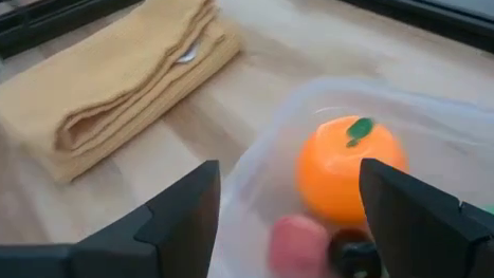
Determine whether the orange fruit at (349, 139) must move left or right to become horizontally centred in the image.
left
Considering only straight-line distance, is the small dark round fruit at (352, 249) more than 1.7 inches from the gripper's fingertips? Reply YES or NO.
YES.
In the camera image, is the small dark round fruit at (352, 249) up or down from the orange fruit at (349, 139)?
down
